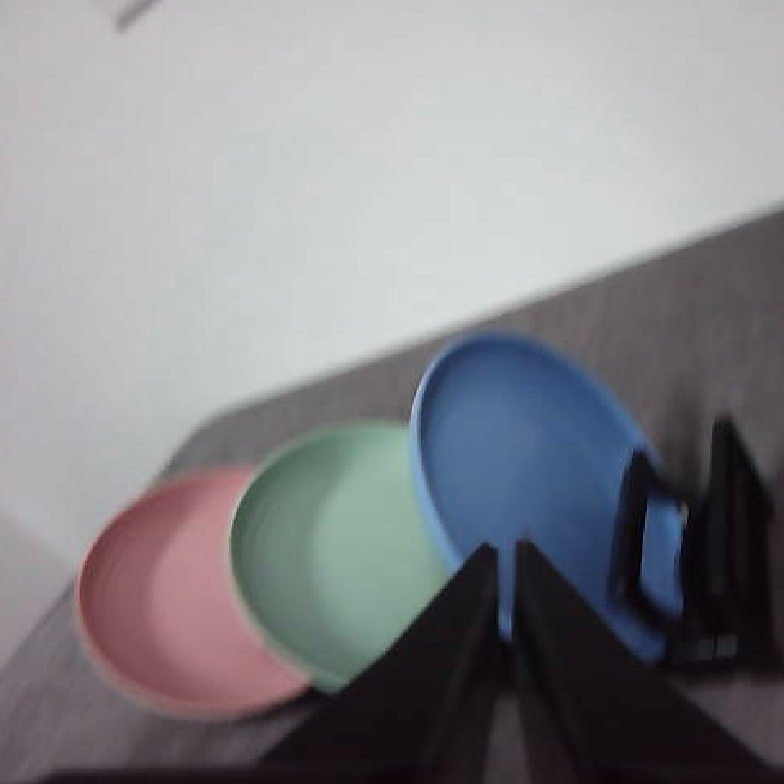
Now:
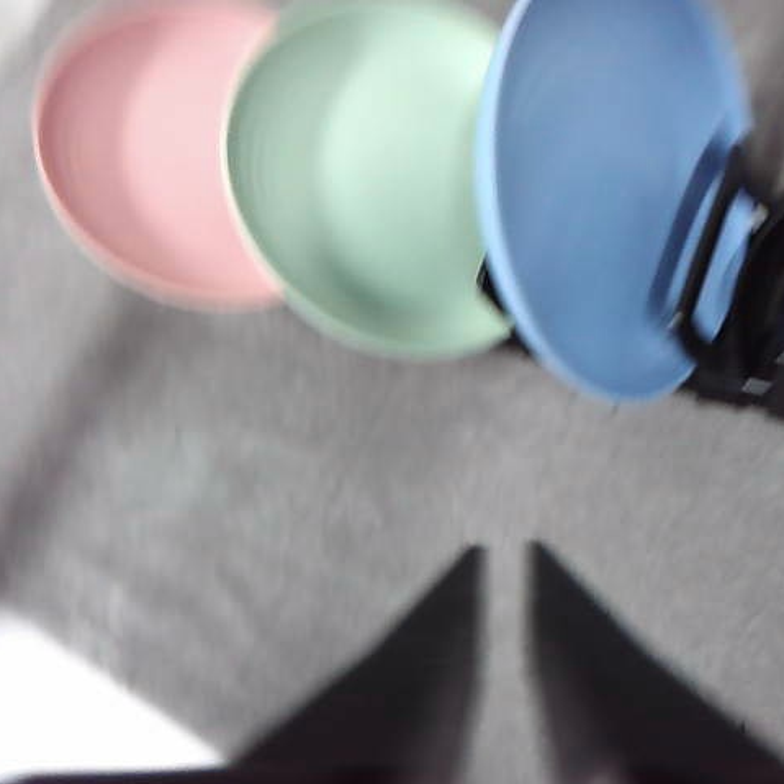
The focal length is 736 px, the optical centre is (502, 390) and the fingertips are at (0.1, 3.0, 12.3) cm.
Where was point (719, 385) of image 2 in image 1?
[694, 654]
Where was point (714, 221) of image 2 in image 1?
[634, 507]
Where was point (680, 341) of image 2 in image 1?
[640, 616]
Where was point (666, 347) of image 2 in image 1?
[631, 624]
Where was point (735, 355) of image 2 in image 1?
[695, 616]
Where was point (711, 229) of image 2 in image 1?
[633, 512]
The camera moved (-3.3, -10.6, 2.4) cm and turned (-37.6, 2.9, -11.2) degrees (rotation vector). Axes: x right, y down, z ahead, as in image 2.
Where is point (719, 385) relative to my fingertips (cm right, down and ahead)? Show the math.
Same point in image 1: (694, 654)
Lens distortion: small
Without the rotation = (694, 654) rotated by (37.6, -2.9, 11.2) degrees = (644, 184)
Disparity in y = 184 - 385 = -201 px
Pixels from centre = 184 - 390 = -206 px
Depth = (focal length * move down - pixels from centre * move ahead) / disparity = (736 * (-10.6) - (-206) * 2.4) / (-201) = (-7801.6 - (-494.4)) / (-201) = -7307.2 / (-201) = 36.4 cm
Right of the camera = (x - centre x) * depth / focal length = (719 - 502) * 36.4 / 736 = 10.7 cm
Down from the camera = (y - centre y) * depth / focal length = (385 - 390) * 36.4 / 736 = -0.2 cm
From the fingertips = (right, down, depth) - fingertips = (10.7, -0.2, 36.4) - (0.1, 3.0, 12.3) = (10.6, -3.2, 24.1) cm
Between the fingers? no
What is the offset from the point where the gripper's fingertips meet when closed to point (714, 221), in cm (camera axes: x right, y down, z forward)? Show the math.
Same point in image 1: (634, 507)
Lens distortion: small
Without the rotation = (634, 507) rotated by (37.6, -2.9, 11.2) degrees = (631, 18)
Disparity in y = 18 - 221 = -203 px
Pixels from centre = 18 - 390 = -372 px
Depth = (focal length * move down - pixels from centre * move ahead) / disparity = (736 * (-10.6) - (-372) * 2.4) / (-203) = (-7801.6 - (-892.8)) / (-203) = -6908.8 / (-203) = 34.0 cm
Right of the camera = (x - centre x) * depth / focal length = (714 - 502) * 34.0 / 736 = 9.8 cm
Down from the camera = (y - centre y) * depth / focal length = (221 - 390) * 34.0 / 736 = -7.8 cm
From the fingertips = (right, down, depth) - fingertips = (9.8, -7.8, 34.0) - (0.1, 3.0, 12.3) = (9.7, -10.8, 21.7) cm
Between the fingers? no
